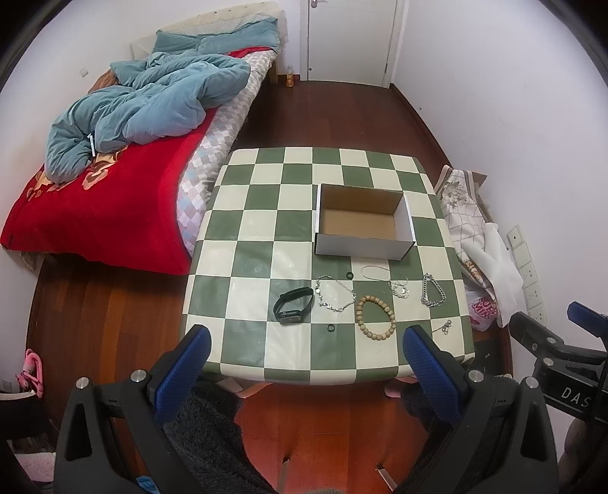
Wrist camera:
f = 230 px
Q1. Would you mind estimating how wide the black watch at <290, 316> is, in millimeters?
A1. Maybe 71 millimeters.

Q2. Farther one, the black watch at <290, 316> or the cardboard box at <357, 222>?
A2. The cardboard box is farther.

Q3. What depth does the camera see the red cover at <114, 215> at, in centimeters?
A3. It's about 49.2 centimeters away.

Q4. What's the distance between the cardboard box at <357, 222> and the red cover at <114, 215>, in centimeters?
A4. Roughly 65.9 centimeters.

